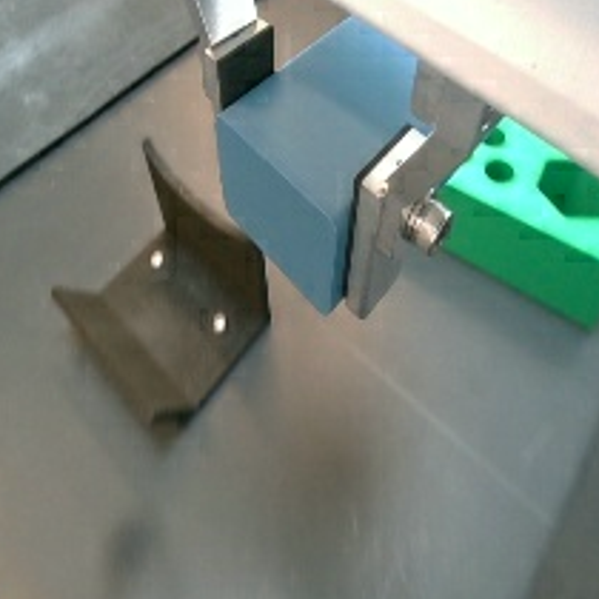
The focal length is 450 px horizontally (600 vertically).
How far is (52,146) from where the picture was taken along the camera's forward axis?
45.0cm

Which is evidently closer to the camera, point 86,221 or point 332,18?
point 86,221

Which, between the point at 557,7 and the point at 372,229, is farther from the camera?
the point at 372,229

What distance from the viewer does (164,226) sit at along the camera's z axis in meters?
0.393

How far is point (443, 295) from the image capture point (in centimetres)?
34.7

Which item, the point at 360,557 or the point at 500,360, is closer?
the point at 360,557

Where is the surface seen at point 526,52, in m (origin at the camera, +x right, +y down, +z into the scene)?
(0.032, -0.026, 0.064)

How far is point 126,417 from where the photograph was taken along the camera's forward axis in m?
0.306

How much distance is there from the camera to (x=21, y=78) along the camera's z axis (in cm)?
43.5

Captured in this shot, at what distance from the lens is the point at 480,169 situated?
0.338 metres

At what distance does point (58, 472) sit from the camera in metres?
0.289

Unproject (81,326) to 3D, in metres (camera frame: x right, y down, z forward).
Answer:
(-0.149, 0.014, 0.297)

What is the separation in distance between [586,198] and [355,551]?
0.266m

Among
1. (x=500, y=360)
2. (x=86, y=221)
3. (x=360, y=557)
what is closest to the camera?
(x=360, y=557)

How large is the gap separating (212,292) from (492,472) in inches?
8.55

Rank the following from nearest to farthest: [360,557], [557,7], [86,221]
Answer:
[557,7]
[360,557]
[86,221]

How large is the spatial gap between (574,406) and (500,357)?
0.050 meters

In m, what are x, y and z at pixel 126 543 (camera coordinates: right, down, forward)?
(-0.106, 0.112, 0.266)

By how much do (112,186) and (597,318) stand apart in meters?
0.412

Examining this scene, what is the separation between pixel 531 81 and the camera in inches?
2.52

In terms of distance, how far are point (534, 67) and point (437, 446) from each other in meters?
0.252

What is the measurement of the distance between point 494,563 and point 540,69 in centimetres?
24.9

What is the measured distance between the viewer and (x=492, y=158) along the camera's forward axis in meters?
0.344
